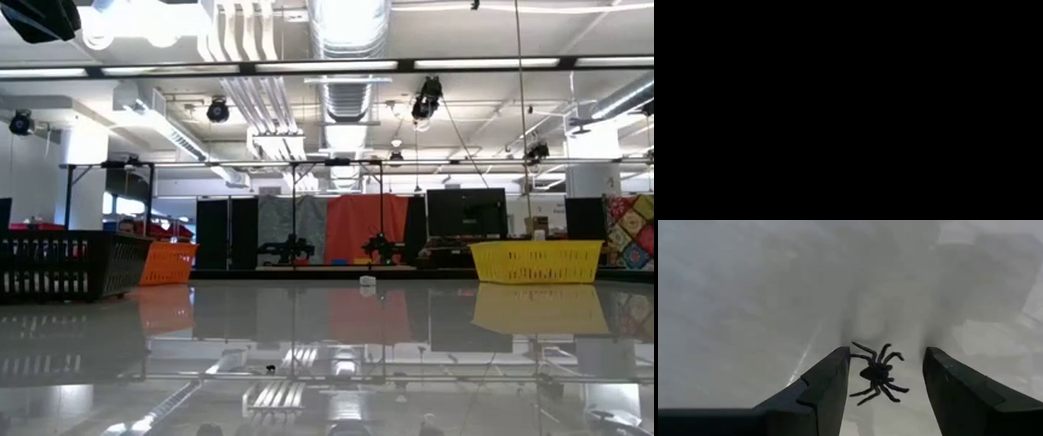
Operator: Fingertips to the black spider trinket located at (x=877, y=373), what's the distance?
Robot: 0.4 in
